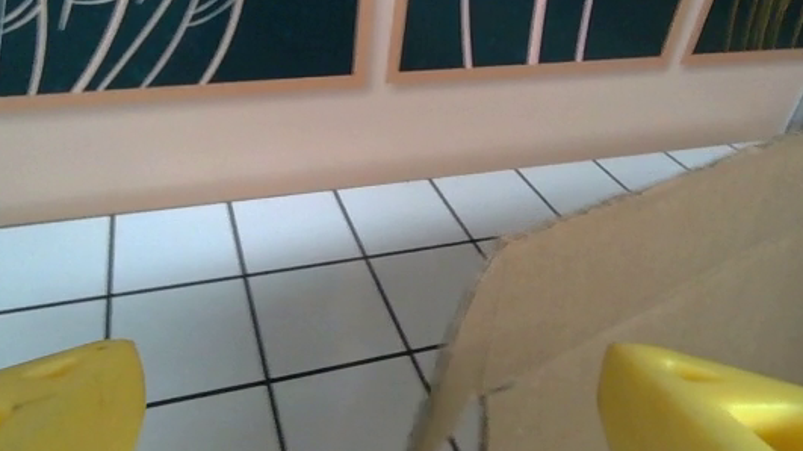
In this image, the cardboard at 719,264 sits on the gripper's right.
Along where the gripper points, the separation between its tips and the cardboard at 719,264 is 89 mm.
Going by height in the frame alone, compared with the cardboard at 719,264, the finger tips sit lower.
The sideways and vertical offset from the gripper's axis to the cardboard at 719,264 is 115 mm to the right and 46 mm down.
